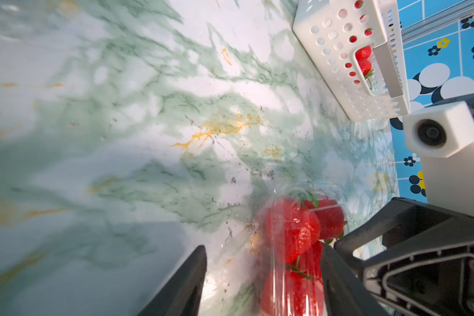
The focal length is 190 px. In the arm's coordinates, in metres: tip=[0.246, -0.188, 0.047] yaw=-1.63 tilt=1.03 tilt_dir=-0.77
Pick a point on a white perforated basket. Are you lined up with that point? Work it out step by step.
White perforated basket: at (345, 79)
Going straight down, the gripper lands at: (219, 244)
Gap right in the picture ≈ 0.166 m
Gap up in the picture ≈ 0.171 m
Picture right, in the arm's axes = (cos(yaw), sin(yaw)) = (cos(-1.63), sin(-1.63)) = (-0.059, -0.998)
Picture up, in the arm's axes = (-sin(yaw), cos(yaw)) = (0.998, -0.059)
Move = gap right · picture right + gap up · picture up = 0.166 · (-0.059, -0.998) + 0.171 · (0.998, -0.059) = (0.161, -0.176) m
Goal = tip + move = (0.246, -0.188) + (0.161, -0.176) = (0.407, -0.364) m
Distance to move = √(0.161² + (-0.176)²) = 0.239 m
Lined up (within 0.02 m)? 0.239 ≥ 0.02, so no
